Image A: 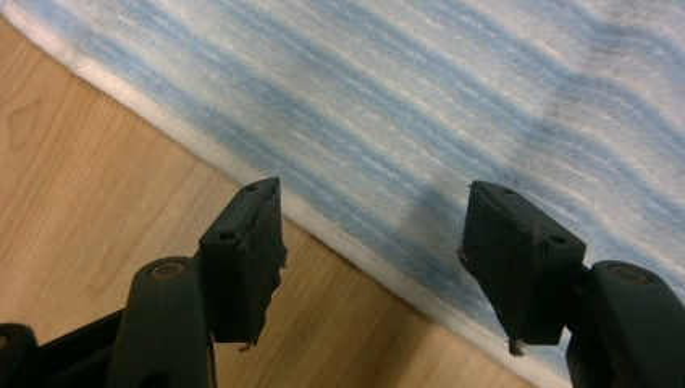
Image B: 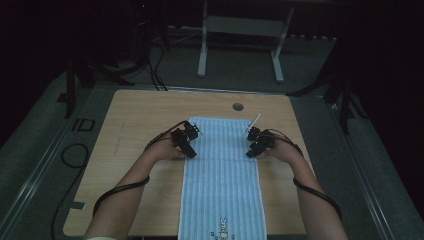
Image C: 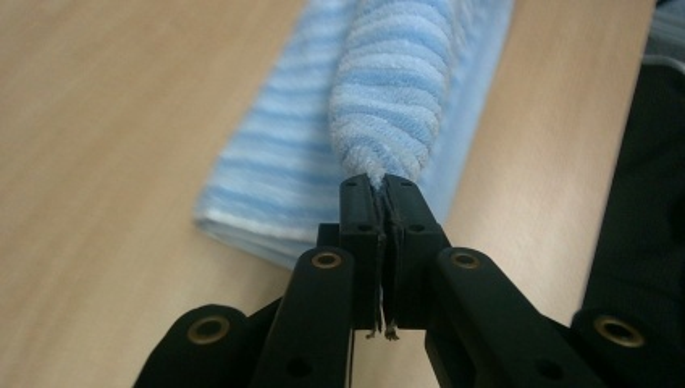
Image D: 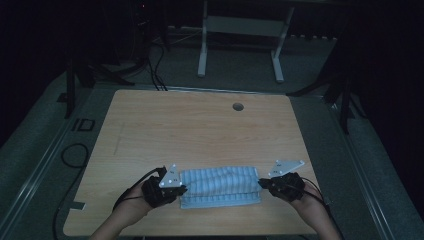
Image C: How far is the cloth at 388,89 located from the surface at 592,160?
About 0.132 metres, straight-line.

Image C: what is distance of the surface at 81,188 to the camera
Roughly 0.214 metres.

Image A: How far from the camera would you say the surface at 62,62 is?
Estimated at 0.134 metres.

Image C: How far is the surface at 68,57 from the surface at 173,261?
About 0.185 metres.

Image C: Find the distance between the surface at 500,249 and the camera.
Roughly 0.183 metres from the viewpoint.

